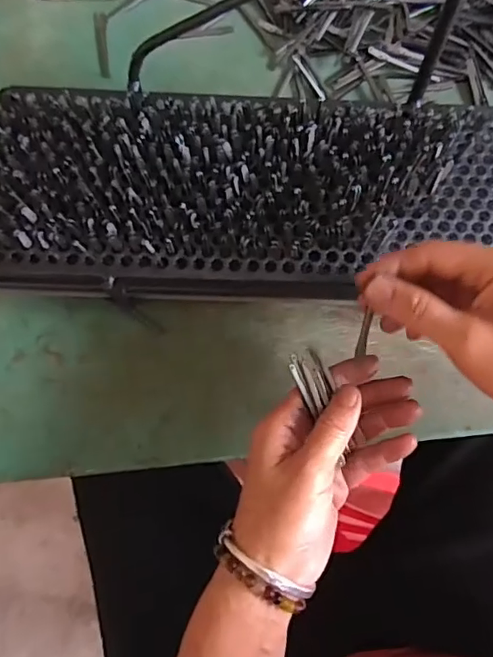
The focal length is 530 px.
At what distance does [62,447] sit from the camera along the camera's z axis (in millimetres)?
393

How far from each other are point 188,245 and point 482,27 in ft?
1.120

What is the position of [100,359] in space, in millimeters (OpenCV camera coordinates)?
(-108, 22, 407)

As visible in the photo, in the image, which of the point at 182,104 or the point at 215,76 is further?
the point at 215,76

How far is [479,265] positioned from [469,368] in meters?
0.053

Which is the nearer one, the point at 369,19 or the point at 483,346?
the point at 483,346

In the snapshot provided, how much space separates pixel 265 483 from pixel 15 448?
0.205m

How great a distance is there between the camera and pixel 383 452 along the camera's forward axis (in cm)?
31.9

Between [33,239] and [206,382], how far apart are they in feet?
0.514

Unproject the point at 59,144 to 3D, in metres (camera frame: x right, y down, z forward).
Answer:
(-0.123, -0.123, 0.357)

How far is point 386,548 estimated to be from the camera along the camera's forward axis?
444mm

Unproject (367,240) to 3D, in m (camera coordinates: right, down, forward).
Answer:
(0.081, -0.060, 0.349)

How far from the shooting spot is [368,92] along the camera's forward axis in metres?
0.447

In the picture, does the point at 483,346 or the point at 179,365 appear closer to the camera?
the point at 483,346

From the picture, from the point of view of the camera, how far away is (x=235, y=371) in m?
0.409

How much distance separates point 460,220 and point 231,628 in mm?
282

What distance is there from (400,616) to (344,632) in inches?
1.80

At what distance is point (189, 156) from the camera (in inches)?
13.83

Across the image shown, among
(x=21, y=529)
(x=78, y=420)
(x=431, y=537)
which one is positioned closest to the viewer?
(x=78, y=420)

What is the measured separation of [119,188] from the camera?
0.351 metres

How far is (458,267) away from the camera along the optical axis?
10.58 inches

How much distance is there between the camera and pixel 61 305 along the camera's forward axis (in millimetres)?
414

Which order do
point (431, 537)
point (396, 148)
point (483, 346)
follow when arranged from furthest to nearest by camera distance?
point (431, 537)
point (396, 148)
point (483, 346)
